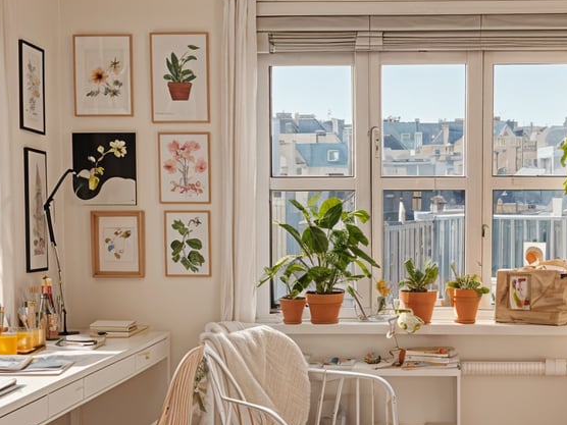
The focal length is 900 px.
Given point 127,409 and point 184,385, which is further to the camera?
point 127,409

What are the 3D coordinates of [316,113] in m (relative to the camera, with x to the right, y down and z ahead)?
(0.16, -0.46, 4.24)

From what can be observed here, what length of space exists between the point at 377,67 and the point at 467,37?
0.43 m

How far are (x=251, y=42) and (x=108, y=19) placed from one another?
2.20 feet

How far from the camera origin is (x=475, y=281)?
397cm

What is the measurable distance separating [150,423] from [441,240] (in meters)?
1.59

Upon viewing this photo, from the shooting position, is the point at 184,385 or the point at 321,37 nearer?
the point at 184,385

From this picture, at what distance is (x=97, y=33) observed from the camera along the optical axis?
4.21m

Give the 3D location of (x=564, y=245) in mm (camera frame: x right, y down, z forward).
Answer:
(1306, 150, 4101)

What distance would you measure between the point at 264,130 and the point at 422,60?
2.62ft

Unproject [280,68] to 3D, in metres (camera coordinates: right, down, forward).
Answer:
(-0.01, -0.67, 4.27)

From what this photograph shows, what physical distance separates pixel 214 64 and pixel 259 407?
1699 millimetres

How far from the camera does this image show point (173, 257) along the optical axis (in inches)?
164

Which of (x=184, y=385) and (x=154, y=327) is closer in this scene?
(x=184, y=385)

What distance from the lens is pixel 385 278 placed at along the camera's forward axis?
4.18 metres

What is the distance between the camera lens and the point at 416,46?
161 inches

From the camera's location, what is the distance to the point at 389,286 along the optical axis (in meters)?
4.09

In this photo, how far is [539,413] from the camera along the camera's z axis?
3.98 metres

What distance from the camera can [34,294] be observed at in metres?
3.88

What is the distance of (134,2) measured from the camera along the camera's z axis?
4194 mm

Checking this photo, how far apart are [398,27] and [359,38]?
181mm
